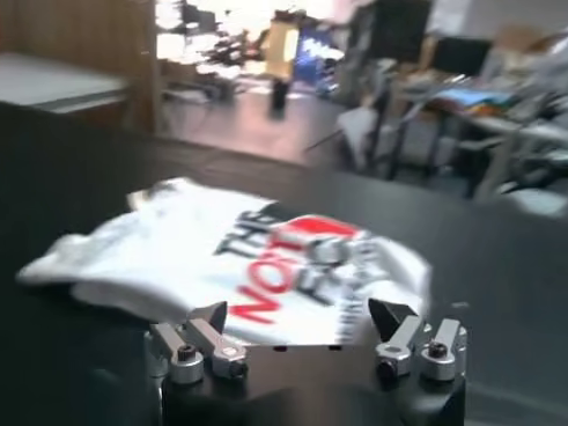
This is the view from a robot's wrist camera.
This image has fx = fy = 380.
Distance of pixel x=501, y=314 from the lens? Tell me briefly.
Pixel x=501, y=314 appears at a camera distance of 39.4cm.
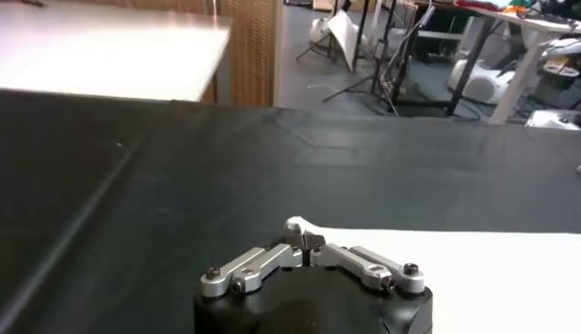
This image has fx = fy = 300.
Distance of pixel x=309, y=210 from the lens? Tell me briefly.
Pixel x=309, y=210 appears at a camera distance of 26.9cm.
